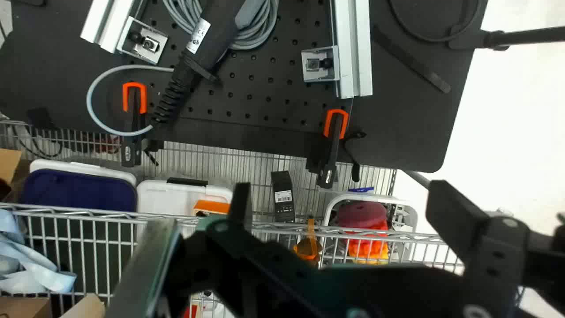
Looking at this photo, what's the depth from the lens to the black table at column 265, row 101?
442 millimeters
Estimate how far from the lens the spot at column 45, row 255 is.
539 millimeters
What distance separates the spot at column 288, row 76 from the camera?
433 millimeters
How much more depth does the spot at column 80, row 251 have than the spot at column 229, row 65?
118 millimeters
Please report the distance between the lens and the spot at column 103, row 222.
536 millimeters
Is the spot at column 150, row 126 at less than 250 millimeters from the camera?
nope
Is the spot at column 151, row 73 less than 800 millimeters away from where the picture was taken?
yep
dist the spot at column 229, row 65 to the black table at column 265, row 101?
66 millimeters
